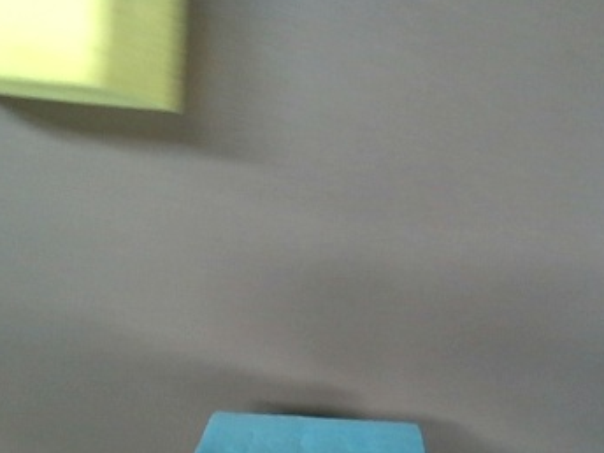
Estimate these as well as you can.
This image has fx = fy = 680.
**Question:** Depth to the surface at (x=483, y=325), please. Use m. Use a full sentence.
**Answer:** From where the picture was taken, the surface at (x=483, y=325) is about 0.215 meters away.

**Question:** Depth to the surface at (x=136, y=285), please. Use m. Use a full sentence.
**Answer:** From where the picture was taken, the surface at (x=136, y=285) is about 0.226 meters away.

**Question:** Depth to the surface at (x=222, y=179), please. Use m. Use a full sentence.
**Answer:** From where the picture was taken, the surface at (x=222, y=179) is about 0.220 meters away.

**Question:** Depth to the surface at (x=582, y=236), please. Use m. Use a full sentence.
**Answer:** From where the picture was taken, the surface at (x=582, y=236) is about 0.210 meters away.

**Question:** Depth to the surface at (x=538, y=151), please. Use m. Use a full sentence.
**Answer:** From where the picture was taken, the surface at (x=538, y=151) is about 0.210 meters away.

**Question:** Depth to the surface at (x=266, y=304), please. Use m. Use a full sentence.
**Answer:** From where the picture was taken, the surface at (x=266, y=304) is about 0.222 meters away.

